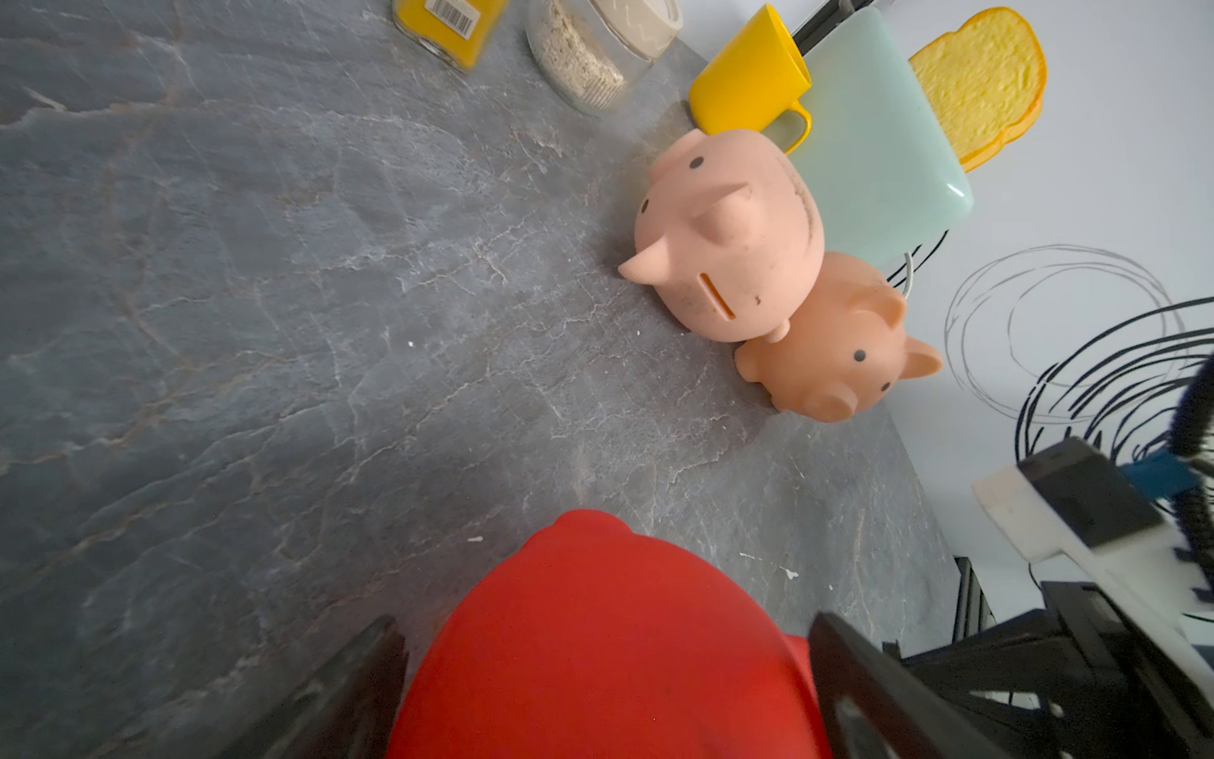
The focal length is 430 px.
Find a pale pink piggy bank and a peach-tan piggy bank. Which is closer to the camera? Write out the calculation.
Pale pink piggy bank: pixel (727, 259), depth ≈ 22.3 cm
Peach-tan piggy bank: pixel (845, 354), depth ≈ 26.8 cm
Comparison: 22.3 < 26.8
Closer: pale pink piggy bank
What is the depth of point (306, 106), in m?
0.16
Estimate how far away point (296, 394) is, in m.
0.13
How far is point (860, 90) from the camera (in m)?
0.41
